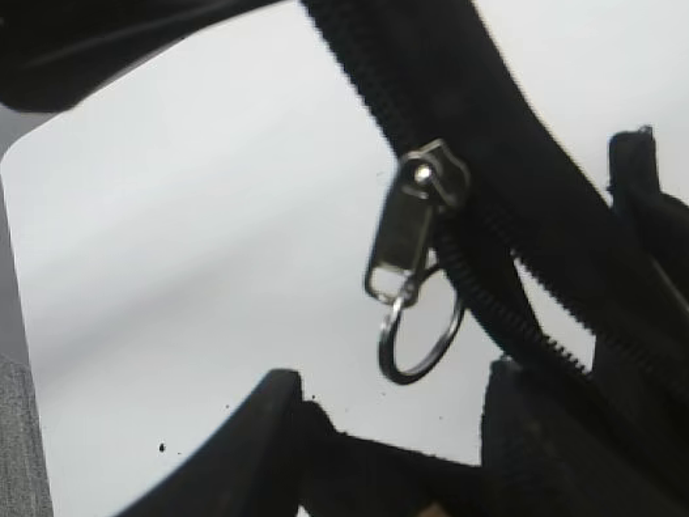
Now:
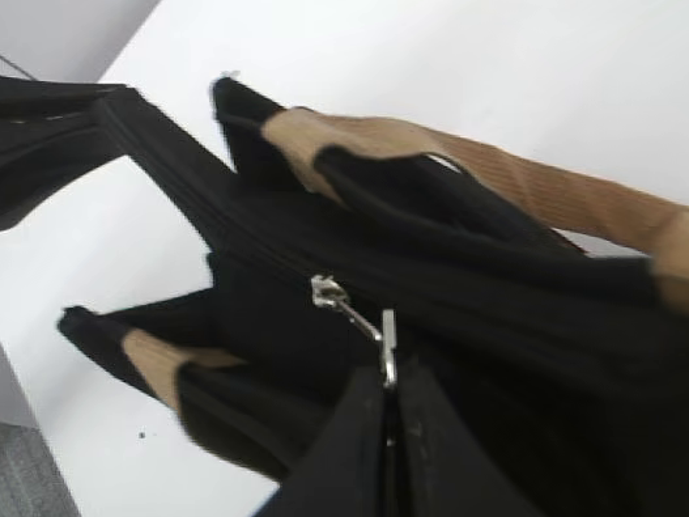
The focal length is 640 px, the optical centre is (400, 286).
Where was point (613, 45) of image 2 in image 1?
out of view
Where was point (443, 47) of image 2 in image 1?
[685, 135]
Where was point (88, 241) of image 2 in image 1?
[161, 182]
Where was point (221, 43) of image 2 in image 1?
hidden
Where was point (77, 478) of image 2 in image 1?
[59, 456]
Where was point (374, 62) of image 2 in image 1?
[588, 119]
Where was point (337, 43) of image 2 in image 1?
[544, 81]
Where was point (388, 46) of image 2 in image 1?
[611, 108]
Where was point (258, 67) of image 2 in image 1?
hidden
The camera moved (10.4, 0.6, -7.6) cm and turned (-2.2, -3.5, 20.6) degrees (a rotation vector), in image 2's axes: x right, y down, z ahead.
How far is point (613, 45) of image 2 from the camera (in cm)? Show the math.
In image 1: out of view, so can't triangulate
Estimated depth ≈ 33.8 cm
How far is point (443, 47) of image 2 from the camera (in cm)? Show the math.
In image 1: (685, 135)
Lens distortion: small
Without the rotation = (685, 135) rotated by (2.2, 3.5, -20.6) degrees = (657, 3)
Shift in x = 657 − 443 = 214 px
Pixels from centre = 657 − 400 = 257 px
Depth = (focal length × move right − pixels from centre × move ahead) ÷ shift = (640 × 10.4 − 257 × (-7.6)) ÷ 214 = (6656 − (-1953.2)) ÷ 214 = 8609.2 ÷ 214 = 40.2 cm
